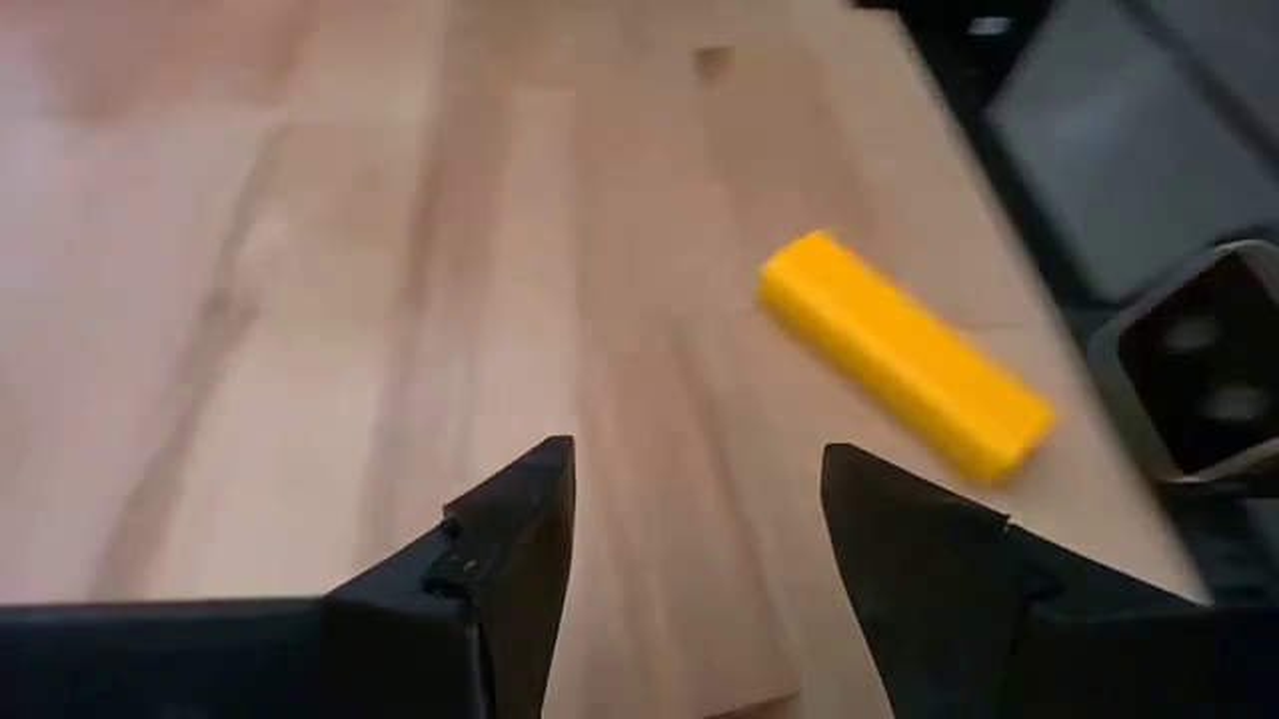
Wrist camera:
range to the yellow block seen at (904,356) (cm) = 16.1
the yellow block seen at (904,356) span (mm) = 80
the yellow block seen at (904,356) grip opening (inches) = 1.0
